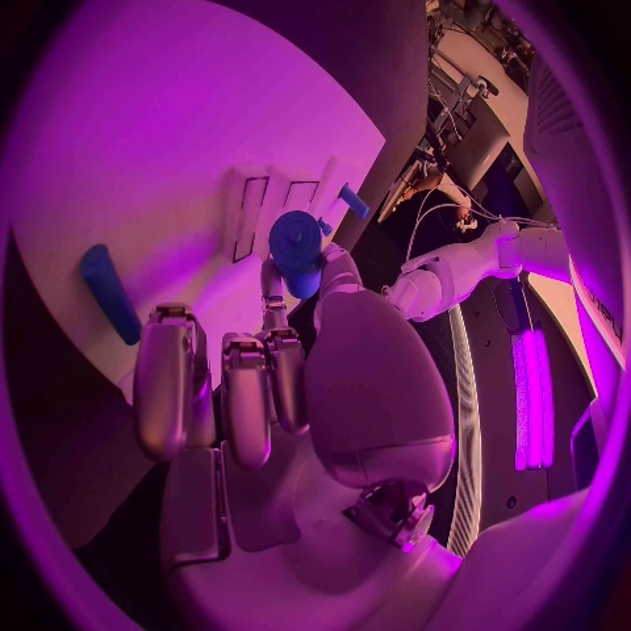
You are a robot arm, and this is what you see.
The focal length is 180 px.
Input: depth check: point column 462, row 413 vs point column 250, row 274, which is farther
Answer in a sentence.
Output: I'd go with point column 462, row 413.
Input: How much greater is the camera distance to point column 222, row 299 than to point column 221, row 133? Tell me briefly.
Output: 10.0 cm more distance.
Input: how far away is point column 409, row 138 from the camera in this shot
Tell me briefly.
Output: Around 33.6 cm.
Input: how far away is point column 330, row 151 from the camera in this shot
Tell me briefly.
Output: Estimated at 14.6 cm.
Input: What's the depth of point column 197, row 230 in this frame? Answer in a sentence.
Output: The camera is 9.1 cm from point column 197, row 230.
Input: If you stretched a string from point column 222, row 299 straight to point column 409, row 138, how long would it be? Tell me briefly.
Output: approx 53.2 cm
